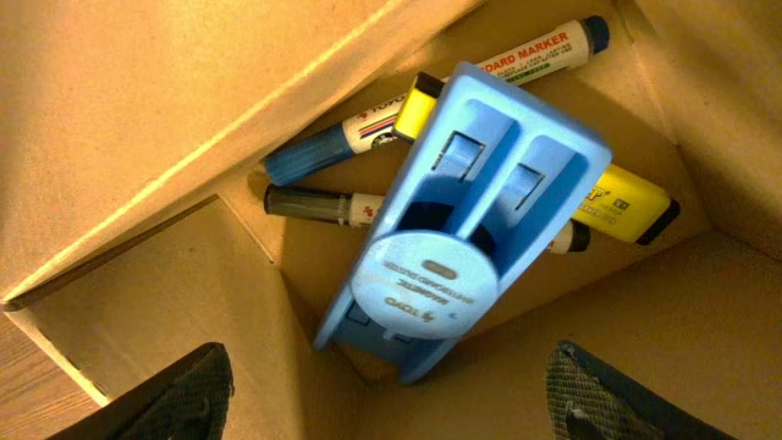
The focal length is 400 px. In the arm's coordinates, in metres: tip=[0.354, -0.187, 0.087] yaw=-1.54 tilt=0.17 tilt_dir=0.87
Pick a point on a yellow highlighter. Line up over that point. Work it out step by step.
Yellow highlighter: pixel (628, 208)
Spot straight below the gripper: (406, 271)
Error right in the image ≈ 0.082 m
Error up in the image ≈ 0.018 m
Image right, in the arm's axes = (cos(yaw), sin(yaw)) = (cos(-1.54), sin(-1.54)) = (0.031, -1.000)
Image up, in the arm's axes = (-sin(yaw), cos(yaw)) = (1.000, 0.031)
Move = error right · image right + error up · image up = 0.082 · (0.031, -1.000) + 0.018 · (1.000, 0.031) = (0.021, -0.081) m
Target = tip + move = (0.354, -0.187) + (0.021, -0.081) = (0.375, -0.268) m
Distance to move = √(0.021² + (-0.081)²) = 0.084 m
Lined up already (within 0.02 m)? 0.084 ≥ 0.02, so no
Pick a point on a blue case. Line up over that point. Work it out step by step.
Blue case: pixel (506, 164)
Spot straight below the gripper: (406, 271)
Error right in the image ≈ 0.029 m
Error up in the image ≈ 0.040 m
Image right, in the arm's axes = (cos(yaw), sin(yaw)) = (cos(-1.54), sin(-1.54)) = (0.031, -1.000)
Image up, in the arm's axes = (-sin(yaw), cos(yaw)) = (1.000, 0.031)
Move = error right · image right + error up · image up = 0.029 · (0.031, -1.000) + 0.040 · (1.000, 0.031) = (0.041, -0.028) m
Target = tip + move = (0.354, -0.187) + (0.041, -0.028) = (0.395, -0.215) m
Distance to move = √(0.041² + (-0.028)²) = 0.050 m
Lined up already (within 0.02 m)? 0.050 ≥ 0.02, so no
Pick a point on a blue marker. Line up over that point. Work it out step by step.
Blue marker: pixel (563, 49)
Spot straight below the gripper: (406, 271)
Error right in the image ≈ 0.051 m
Error up in the image ≈ 0.074 m
Image right, in the arm's axes = (cos(yaw), sin(yaw)) = (cos(-1.54), sin(-1.54)) = (0.031, -1.000)
Image up, in the arm's axes = (-sin(yaw), cos(yaw)) = (1.000, 0.031)
Move = error right · image right + error up · image up = 0.051 · (0.031, -1.000) + 0.074 · (1.000, 0.031) = (0.076, -0.049) m
Target = tip + move = (0.354, -0.187) + (0.076, -0.049) = (0.430, -0.236) m
Distance to move = √(0.076² + (-0.049)²) = 0.090 m
Lined up already (within 0.02 m)? 0.090 ≥ 0.02, so no
